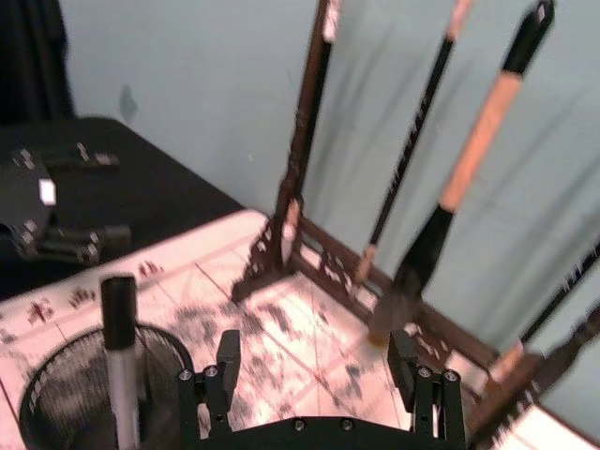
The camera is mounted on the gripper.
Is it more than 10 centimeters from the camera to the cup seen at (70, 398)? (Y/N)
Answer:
Y
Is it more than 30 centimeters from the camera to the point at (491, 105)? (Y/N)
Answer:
N
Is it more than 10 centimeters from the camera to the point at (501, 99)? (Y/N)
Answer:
Y
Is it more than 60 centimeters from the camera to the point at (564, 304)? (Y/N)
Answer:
N
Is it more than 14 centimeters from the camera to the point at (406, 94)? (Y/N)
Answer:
Y
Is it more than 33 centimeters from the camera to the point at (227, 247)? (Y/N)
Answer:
Y
